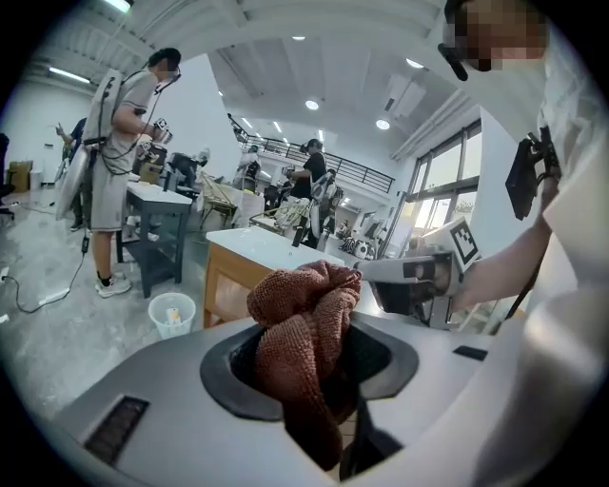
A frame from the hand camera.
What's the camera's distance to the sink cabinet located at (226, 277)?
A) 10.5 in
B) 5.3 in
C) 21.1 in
C) 21.1 in
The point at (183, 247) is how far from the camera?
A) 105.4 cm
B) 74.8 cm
A) 105.4 cm
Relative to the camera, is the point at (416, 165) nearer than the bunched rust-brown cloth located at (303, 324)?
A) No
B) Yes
A) No
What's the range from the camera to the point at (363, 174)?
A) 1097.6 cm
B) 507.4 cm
B) 507.4 cm
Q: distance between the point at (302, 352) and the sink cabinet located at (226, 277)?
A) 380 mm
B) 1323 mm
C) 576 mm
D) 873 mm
C) 576 mm
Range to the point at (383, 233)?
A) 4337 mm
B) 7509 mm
A) 4337 mm
